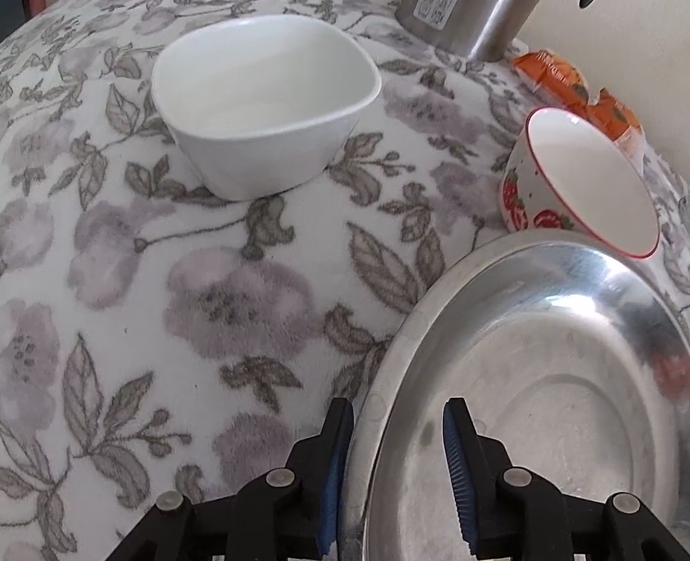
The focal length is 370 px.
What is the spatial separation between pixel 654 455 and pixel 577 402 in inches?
2.95

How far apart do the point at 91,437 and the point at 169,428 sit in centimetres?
4.4

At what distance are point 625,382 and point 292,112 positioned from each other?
26.5 centimetres

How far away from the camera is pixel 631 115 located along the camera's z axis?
0.912 ft

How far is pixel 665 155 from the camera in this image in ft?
1.200

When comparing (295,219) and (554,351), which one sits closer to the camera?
(554,351)

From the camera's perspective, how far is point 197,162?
156mm

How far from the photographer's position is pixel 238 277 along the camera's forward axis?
17.7cm

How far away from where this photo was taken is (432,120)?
0.812 feet

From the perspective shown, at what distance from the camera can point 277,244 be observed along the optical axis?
18.7 centimetres

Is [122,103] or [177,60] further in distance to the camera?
[122,103]

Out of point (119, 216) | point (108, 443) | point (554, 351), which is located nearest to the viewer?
point (108, 443)

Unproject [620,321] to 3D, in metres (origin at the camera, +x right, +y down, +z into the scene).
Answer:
(0.150, 0.020, 0.159)

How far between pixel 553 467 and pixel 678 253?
0.297 meters

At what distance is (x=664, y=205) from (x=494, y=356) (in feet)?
1.136

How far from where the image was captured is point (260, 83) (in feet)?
0.712

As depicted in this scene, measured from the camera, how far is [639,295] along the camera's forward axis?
0.150m

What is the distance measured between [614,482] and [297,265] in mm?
207

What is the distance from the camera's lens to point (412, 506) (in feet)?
0.372

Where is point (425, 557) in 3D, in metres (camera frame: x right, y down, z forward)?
(0.026, 0.102, 0.105)

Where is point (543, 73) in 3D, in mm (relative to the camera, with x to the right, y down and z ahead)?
(179, -205, 274)

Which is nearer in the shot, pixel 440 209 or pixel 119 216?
pixel 119 216

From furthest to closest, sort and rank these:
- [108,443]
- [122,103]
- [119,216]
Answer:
[122,103] > [119,216] > [108,443]
